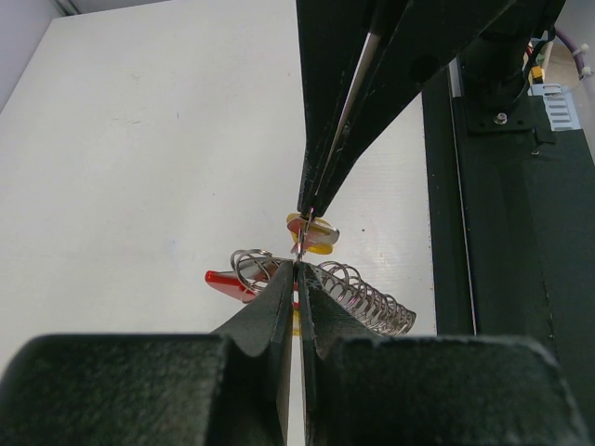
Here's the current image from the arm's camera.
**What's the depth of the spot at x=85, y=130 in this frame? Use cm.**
From the viewpoint of this photo, the spot at x=85, y=130 is 56.4 cm away.

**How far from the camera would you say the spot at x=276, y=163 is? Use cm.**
The spot at x=276, y=163 is at a depth of 46.7 cm.

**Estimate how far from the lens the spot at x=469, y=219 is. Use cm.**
The camera sees the spot at x=469, y=219 at a depth of 38.7 cm.

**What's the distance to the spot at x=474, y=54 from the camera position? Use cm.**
Measured from the camera, the spot at x=474, y=54 is 41.8 cm away.

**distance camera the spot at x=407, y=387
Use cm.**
The spot at x=407, y=387 has a depth from the camera of 3.1 cm.

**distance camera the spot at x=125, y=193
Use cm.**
The spot at x=125, y=193 sits 49.5 cm from the camera.

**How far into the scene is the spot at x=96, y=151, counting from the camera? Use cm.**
In camera coordinates, the spot at x=96, y=151 has a depth of 54.0 cm.

